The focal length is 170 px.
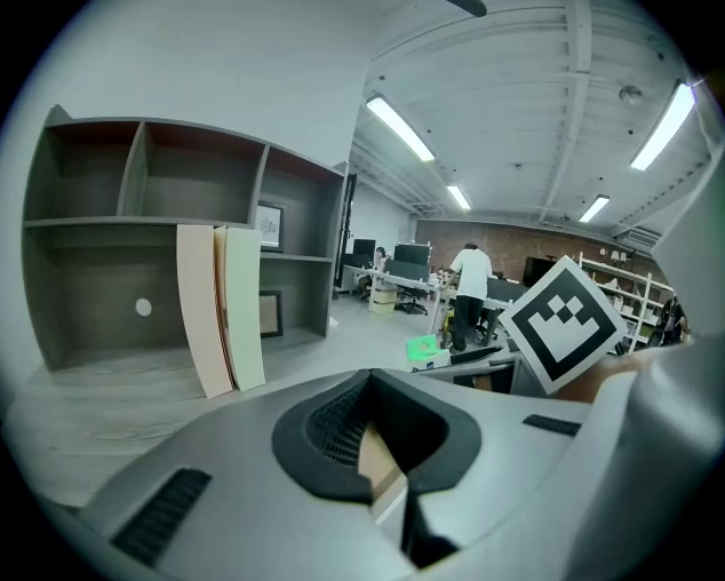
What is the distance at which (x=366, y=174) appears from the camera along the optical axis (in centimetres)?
330.7

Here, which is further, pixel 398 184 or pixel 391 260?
pixel 398 184

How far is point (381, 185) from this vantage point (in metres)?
3.67

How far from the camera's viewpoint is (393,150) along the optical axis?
2.36m

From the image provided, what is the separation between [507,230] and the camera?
3675 mm

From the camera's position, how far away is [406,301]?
150.71 inches

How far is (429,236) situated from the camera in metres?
4.98

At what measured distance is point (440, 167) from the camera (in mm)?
2603

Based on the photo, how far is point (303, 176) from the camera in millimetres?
506

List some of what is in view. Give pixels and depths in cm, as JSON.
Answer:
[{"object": "box", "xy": [422, 350], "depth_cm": 20.7}]

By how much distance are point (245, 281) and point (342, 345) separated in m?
0.38

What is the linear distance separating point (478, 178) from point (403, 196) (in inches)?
78.21

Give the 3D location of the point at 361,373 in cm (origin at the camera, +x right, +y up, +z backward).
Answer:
(0.0, -5.0, -9.9)

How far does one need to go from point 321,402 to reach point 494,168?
3.70 m

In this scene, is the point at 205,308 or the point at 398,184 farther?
the point at 398,184

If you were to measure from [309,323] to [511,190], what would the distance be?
14.105 feet

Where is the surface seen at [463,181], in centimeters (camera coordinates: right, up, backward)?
(203.6, 221.7, -285.2)

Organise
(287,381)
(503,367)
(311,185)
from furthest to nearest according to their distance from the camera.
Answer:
(311,185)
(287,381)
(503,367)
